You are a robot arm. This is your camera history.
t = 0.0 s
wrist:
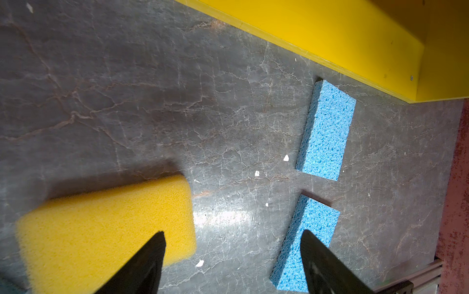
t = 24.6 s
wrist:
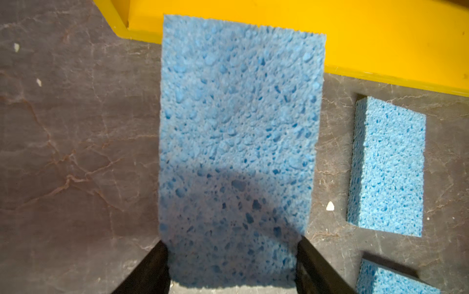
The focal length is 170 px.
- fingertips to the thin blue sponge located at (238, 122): 0.3 centimeters to the right, 6.3 centimeters up and 0.9 centimeters forward
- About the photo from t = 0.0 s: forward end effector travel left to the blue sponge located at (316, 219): 10.4 centimeters
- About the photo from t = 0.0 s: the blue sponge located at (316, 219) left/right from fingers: 12.2 centimeters to the right
